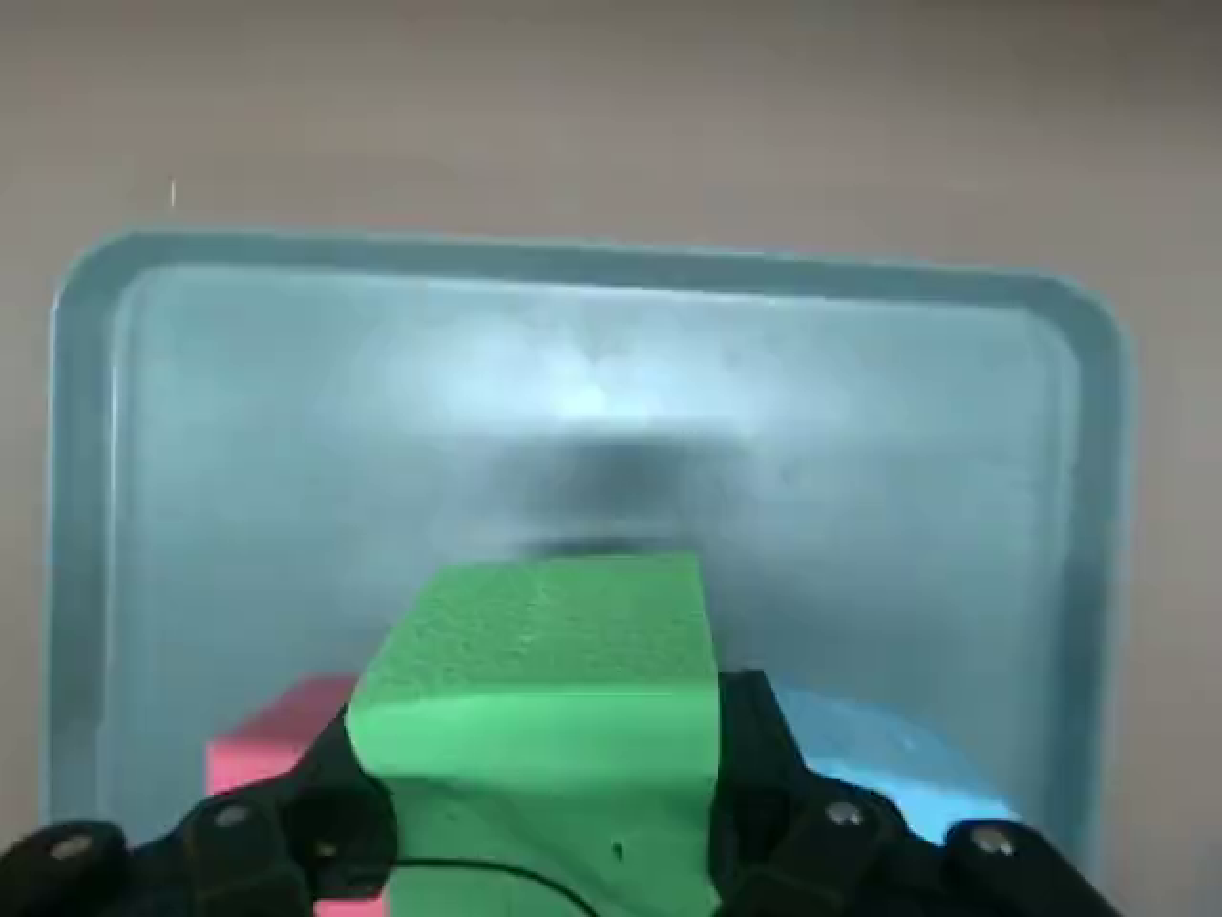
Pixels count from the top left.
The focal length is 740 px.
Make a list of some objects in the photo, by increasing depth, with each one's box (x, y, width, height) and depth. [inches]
pink block: [206, 676, 180, 241]; 7.7 in
gray plastic tray: [44, 233, 1083, 627]; 9.8 in

